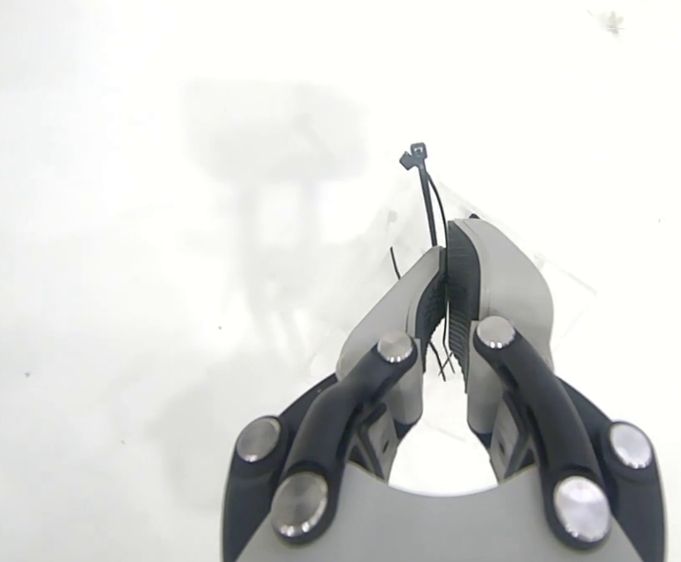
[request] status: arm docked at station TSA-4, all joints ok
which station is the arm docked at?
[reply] it's docked at station TSA-4.
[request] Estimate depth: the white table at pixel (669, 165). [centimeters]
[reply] 15.2 centimeters.
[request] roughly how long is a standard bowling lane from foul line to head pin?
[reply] 60 feet, about 18 metres
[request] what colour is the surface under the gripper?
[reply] the surface is white.
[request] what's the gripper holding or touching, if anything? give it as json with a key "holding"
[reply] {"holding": "black zip ties"}
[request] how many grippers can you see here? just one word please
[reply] one
